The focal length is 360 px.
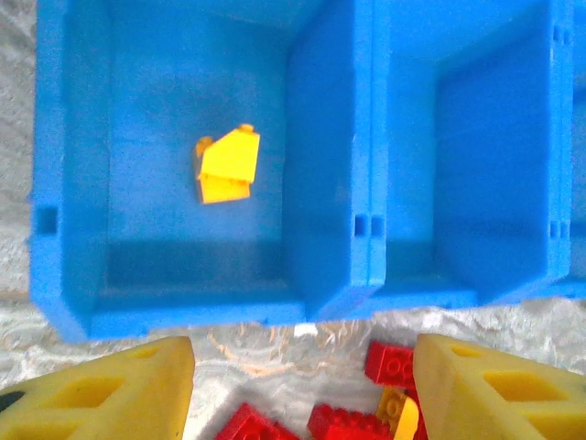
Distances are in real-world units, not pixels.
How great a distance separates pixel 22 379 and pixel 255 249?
17.3 cm

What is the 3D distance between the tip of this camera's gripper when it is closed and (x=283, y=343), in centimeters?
21.2

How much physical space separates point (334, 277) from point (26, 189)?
0.206 metres

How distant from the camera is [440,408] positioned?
0.253 feet

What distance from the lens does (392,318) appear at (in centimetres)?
33.2

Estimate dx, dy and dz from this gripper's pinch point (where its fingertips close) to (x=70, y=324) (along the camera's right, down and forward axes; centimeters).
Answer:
(-10.9, 1.5, 7.6)

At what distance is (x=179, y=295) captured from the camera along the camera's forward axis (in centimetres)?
23.8

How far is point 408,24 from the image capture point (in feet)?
0.910

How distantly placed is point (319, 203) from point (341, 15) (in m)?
0.109

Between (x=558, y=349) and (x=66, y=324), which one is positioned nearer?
(x=66, y=324)

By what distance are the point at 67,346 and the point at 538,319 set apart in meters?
0.458

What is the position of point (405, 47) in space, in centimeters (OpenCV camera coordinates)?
(9.4, -15.2, 31.2)

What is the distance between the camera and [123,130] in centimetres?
24.8

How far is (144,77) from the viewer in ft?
0.829

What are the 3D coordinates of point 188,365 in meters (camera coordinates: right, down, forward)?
(-0.028, 0.036, 0.090)

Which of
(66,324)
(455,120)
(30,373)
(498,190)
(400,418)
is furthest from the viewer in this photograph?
(455,120)

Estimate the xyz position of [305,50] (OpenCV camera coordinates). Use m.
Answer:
(0.006, -0.120, 0.252)

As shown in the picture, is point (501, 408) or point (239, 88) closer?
point (501, 408)

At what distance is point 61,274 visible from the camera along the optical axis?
145 mm

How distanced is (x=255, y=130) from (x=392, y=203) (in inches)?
5.48

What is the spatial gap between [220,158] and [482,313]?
318 millimetres

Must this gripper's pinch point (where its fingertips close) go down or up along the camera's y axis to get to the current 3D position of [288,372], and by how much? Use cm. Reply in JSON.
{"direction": "down", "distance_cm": 9.0}

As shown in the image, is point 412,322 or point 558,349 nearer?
point 412,322

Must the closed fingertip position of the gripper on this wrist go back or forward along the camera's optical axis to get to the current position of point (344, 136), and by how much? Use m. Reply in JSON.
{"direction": "forward", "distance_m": 0.103}

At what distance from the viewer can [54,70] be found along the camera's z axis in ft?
0.477

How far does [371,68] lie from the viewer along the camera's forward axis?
0.629 ft

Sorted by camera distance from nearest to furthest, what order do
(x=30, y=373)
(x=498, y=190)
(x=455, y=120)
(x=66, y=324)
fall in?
(x=66, y=324) < (x=30, y=373) < (x=498, y=190) < (x=455, y=120)
